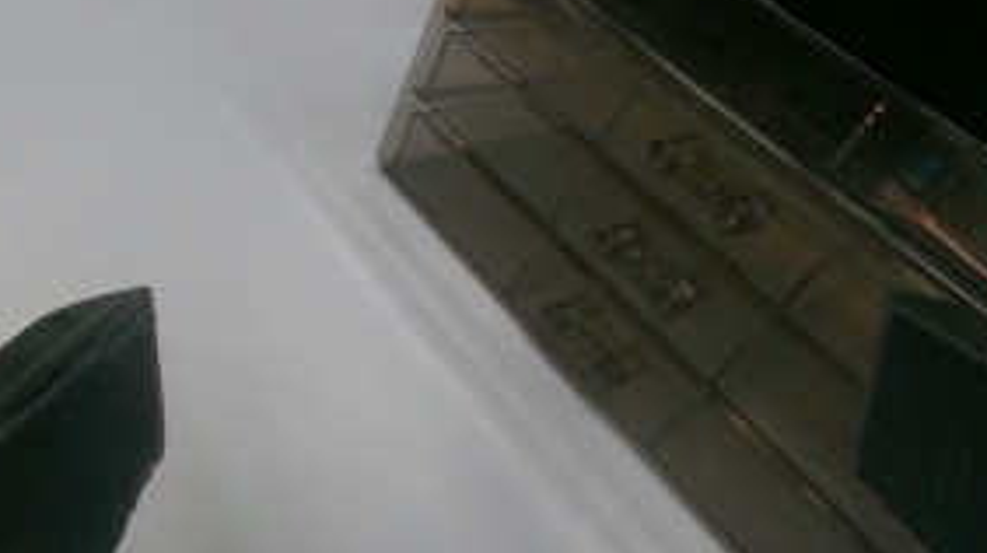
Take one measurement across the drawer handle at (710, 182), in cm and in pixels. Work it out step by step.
Actual size ≈ 3.6 cm
Edges: (662, 141), (760, 225)
Apparent size = √((760 − 662)² + (225 − 141)²) = 129 px
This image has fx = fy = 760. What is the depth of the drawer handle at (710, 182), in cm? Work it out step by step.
Distance = focal length × actual size ÷ apparent size = 760 × 3.6 ÷ 129 = 21.2 cm
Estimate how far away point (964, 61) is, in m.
1.365
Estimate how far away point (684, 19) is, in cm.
33.1
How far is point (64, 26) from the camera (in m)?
0.309
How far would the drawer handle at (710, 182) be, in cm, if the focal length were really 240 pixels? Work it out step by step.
Distance = focal length × actual size ÷ apparent size = 240 × 3.6 ÷ 129 = 6.7 cm
